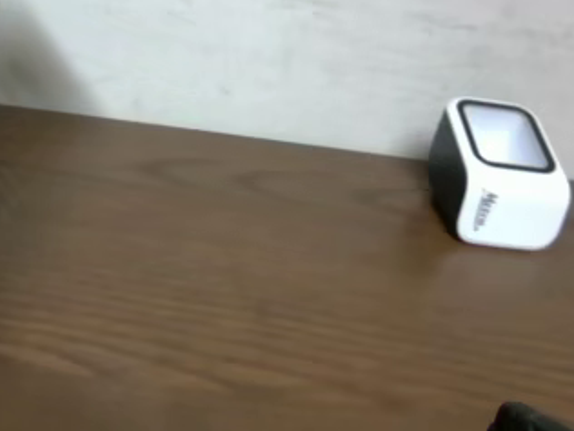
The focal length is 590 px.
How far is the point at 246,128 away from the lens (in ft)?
2.051

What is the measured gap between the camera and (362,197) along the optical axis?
557mm

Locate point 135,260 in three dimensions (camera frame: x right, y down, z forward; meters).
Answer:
(-0.107, 0.032, 0.404)

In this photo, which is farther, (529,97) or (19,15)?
(529,97)

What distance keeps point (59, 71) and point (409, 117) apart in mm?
363

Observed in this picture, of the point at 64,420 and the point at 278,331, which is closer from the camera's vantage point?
the point at 64,420

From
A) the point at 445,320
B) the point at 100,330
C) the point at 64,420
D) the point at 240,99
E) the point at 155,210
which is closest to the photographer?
the point at 64,420

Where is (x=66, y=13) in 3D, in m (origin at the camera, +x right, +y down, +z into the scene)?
(-0.213, -0.195, 0.547)

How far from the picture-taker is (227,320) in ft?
1.224

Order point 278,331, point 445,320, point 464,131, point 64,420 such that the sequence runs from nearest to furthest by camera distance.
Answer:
point 64,420
point 278,331
point 445,320
point 464,131

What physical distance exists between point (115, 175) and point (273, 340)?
224 mm

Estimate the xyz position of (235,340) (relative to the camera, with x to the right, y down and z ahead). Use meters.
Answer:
(-0.033, 0.076, 0.358)

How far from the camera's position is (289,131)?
633 millimetres

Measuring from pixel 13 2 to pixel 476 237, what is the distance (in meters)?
0.472

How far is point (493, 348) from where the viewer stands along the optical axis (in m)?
0.406

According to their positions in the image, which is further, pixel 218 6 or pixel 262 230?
pixel 218 6

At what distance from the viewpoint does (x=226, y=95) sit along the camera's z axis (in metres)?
0.605

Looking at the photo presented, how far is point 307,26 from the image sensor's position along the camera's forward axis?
0.579 m

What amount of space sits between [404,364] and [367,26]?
0.344m

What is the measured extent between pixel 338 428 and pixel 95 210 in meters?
0.249

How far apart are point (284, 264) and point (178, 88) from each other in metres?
0.253

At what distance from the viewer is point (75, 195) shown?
46.1cm

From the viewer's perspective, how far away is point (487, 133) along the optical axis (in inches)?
21.09
